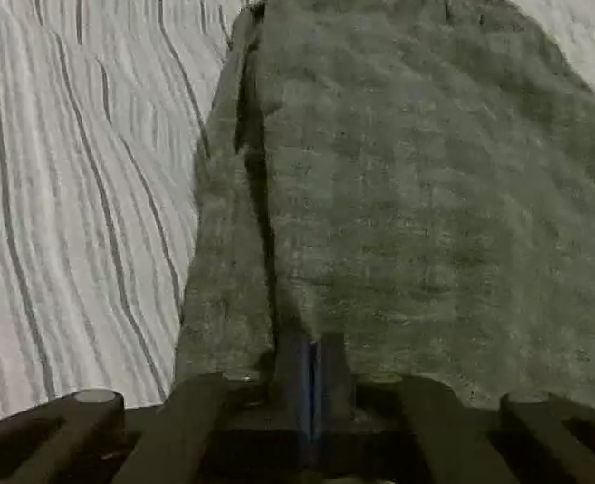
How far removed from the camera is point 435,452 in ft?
0.27

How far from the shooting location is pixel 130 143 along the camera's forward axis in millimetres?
198

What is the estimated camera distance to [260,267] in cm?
18.2

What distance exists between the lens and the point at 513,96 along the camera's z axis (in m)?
0.30

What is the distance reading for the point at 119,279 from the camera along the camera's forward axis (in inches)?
6.35

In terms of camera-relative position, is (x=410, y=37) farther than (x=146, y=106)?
Yes

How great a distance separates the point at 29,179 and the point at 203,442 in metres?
0.10

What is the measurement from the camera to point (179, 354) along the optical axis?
0.518 feet

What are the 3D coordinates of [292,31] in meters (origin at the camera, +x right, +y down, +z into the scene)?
(-0.002, -0.084, 0.261)

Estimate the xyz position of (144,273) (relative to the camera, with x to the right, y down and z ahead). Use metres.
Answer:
(-0.039, 0.008, 0.168)

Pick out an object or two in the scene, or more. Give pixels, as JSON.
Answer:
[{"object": "grey garment", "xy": [439, 183]}]

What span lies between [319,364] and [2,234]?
81 millimetres

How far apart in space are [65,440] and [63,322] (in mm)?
65

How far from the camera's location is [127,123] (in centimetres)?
20.5

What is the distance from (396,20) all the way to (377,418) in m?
0.24

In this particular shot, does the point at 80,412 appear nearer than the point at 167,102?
Yes

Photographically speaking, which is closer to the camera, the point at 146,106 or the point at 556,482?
the point at 556,482

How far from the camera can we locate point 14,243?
150 millimetres
